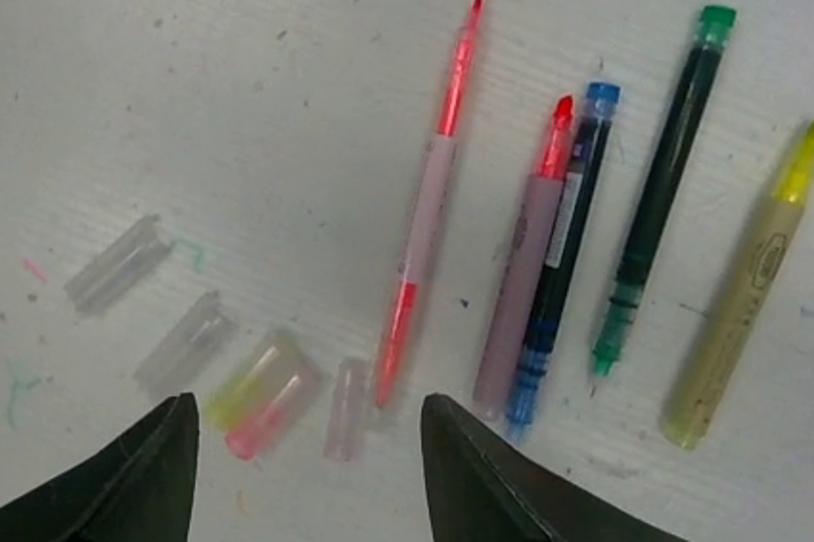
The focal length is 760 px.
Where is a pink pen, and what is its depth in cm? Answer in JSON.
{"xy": [539, 207], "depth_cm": 23.0}
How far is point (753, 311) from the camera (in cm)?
22.2
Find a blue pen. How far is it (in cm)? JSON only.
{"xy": [602, 96], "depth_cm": 22.4}
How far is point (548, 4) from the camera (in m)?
0.230
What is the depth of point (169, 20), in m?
0.256
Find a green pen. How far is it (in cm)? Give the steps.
Location: (717, 20)
Edge pixels: (598, 376), (721, 7)
Size in the image = √((721 - 598)² + (376 - 7)²) = 389 px
Physical size ≈ 11.6 cm
Distance = focal length × physical size / size in the image = 760 × 11.6 / 389 = 22.7 cm
